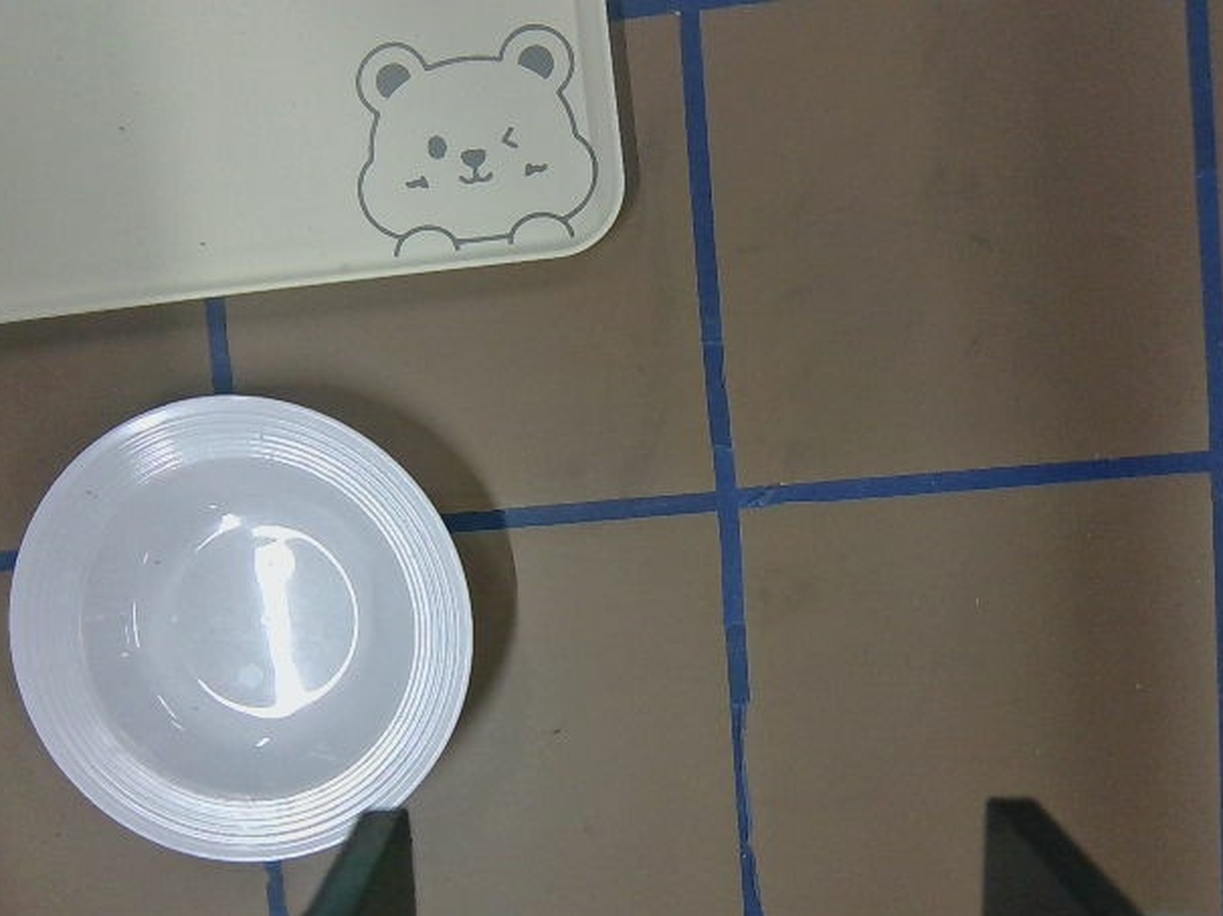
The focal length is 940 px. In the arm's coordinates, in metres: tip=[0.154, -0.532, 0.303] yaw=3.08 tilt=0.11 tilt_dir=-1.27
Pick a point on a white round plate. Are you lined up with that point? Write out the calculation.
White round plate: at (243, 601)
Going straight down, the gripper lands at: (675, 597)
Error right in the image ≈ -0.218 m
Error up in the image ≈ 0.002 m
Image right, in the arm's axes = (cos(yaw), sin(yaw)) = (cos(3.08), sin(3.08)) = (-0.998, 0.062)
Image up, in the arm's axes = (-sin(yaw), cos(yaw)) = (-0.062, -0.998)
Move = error right · image right + error up · image up = -0.218 · (-0.998, 0.062) + 0.002 · (-0.062, -0.998) = (0.217, -0.016) m
New position = tip + move = (0.154, -0.532) + (0.217, -0.016) = (0.371, -0.548) m
Distance to move = √(0.217² + (-0.016)²) = 0.218 m
Lined up (within 0.02 m)? 0.218 ≥ 0.02, so no
